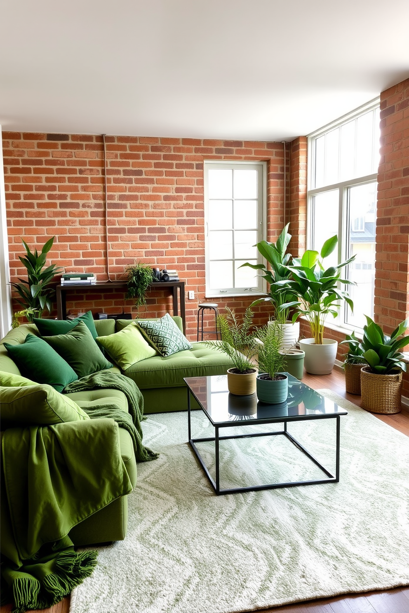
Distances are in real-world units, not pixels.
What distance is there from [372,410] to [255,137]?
144 inches

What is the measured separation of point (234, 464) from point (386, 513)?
90 cm

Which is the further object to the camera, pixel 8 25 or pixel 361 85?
pixel 361 85

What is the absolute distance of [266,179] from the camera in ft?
20.7

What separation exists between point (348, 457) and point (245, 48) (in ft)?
8.98

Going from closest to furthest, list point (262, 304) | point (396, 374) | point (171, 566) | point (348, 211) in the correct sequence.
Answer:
point (171, 566), point (396, 374), point (348, 211), point (262, 304)

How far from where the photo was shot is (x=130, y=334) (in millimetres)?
3982

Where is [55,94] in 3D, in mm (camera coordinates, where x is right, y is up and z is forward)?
(-1270, 1809, 4145)

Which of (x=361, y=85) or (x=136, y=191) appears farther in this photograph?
(x=136, y=191)

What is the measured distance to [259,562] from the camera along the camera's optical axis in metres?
2.02

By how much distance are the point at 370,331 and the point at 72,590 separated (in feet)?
9.28

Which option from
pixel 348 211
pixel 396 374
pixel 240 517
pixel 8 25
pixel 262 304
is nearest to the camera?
pixel 240 517

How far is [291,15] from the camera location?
276 cm

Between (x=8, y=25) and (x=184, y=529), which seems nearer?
(x=184, y=529)

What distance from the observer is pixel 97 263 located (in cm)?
583

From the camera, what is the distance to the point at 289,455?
304 cm

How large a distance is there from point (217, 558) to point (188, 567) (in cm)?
14

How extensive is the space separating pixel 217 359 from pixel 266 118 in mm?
2690

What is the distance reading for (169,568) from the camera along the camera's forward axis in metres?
2.00

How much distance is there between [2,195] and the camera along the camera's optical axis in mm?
5336

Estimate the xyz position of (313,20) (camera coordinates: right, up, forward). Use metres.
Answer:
(0.64, 1.67, 2.83)

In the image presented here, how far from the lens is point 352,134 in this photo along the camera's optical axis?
16.4ft

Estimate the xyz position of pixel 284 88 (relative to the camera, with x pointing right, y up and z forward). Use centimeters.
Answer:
(67, 183, 407)
